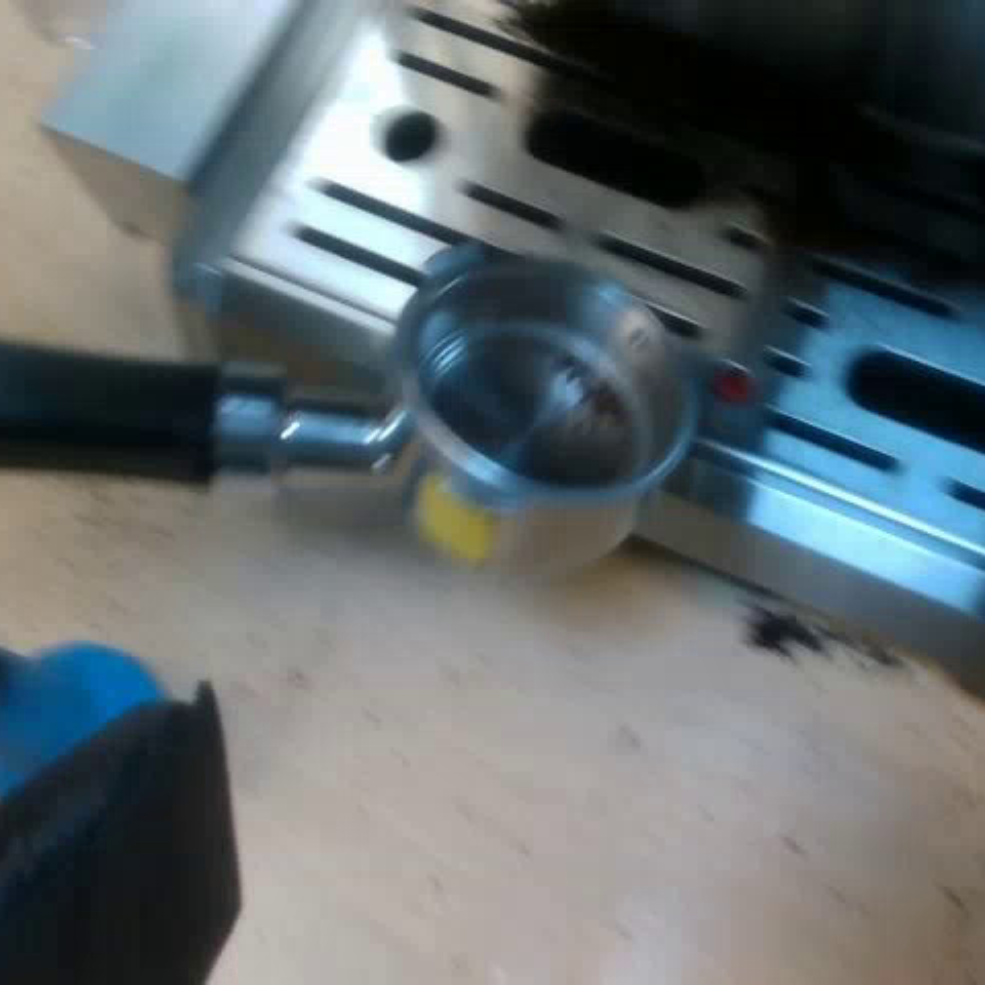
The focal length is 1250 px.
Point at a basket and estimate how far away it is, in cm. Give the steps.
Pixel: (550, 401)
Opposite edges: (545, 259), (545, 571)
Apparent size = 571 - 259 = 312 px
True size ≈ 7.9 cm
Distance = focal length · true size / apparent size = 1250 · 7.9 / 312 = 31.7 cm
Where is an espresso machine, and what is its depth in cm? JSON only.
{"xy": [961, 413], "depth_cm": 33.0}
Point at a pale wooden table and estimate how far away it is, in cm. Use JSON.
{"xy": [589, 801], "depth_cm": 35.0}
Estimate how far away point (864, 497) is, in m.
0.32
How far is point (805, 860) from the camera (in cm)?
34.3
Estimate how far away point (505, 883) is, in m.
0.34
